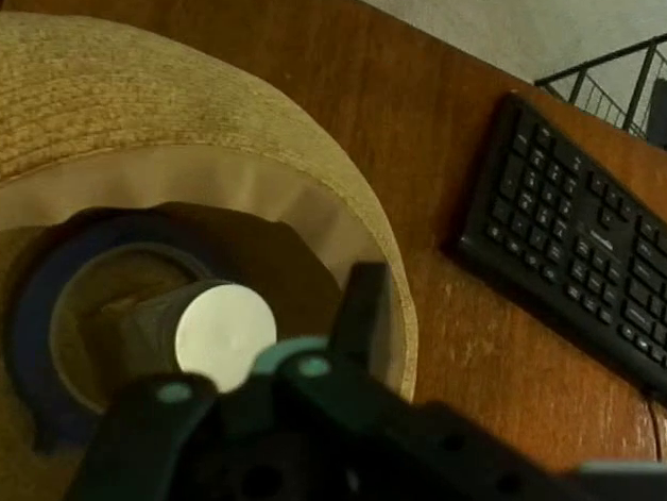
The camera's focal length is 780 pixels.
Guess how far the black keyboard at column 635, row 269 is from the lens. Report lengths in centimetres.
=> 57.7
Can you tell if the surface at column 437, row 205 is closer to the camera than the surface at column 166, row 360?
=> no
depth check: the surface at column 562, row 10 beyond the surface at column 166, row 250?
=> yes
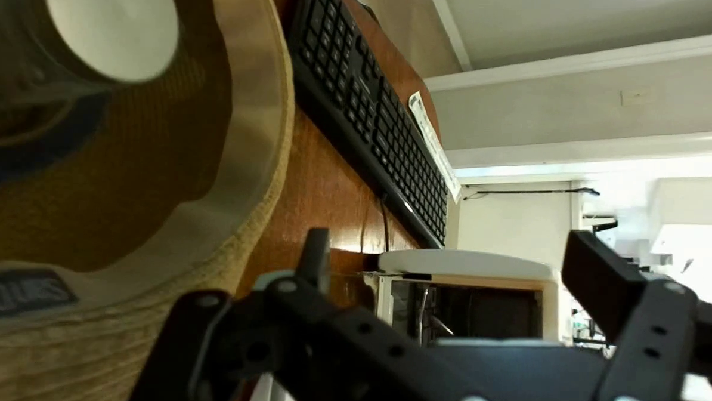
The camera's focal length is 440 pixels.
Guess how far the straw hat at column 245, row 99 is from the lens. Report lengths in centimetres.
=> 20.6
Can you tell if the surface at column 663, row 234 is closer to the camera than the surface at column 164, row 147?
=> no
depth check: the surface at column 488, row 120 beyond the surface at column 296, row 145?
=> yes
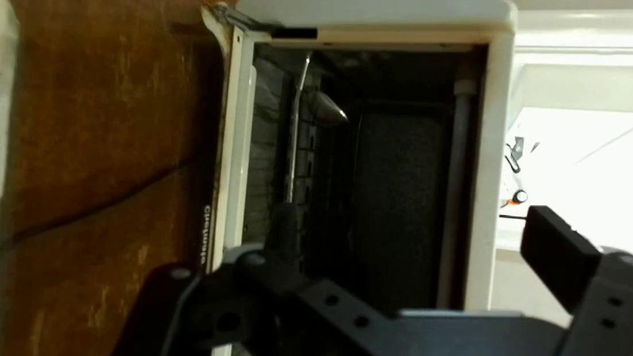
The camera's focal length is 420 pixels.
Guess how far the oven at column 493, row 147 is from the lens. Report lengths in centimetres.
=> 27.4
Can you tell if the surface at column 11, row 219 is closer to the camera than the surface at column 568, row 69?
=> yes
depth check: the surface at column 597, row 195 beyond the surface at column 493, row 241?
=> yes
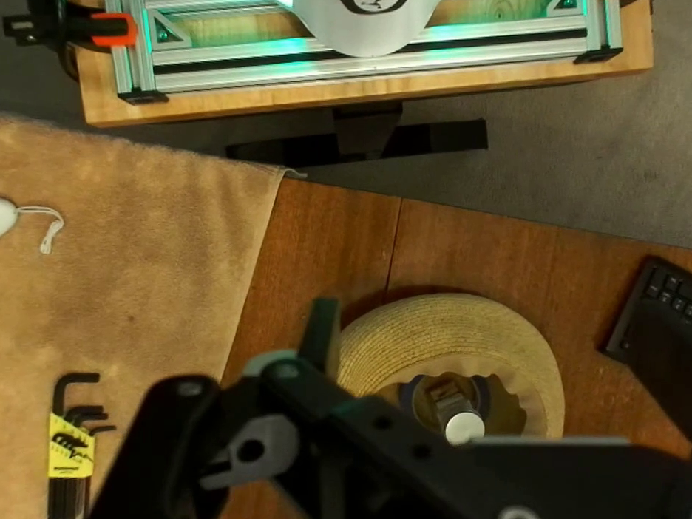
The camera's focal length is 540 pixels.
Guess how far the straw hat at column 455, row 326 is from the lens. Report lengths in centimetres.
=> 56.8
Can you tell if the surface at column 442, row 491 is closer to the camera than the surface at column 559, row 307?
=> yes
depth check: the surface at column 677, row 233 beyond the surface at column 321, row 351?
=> yes
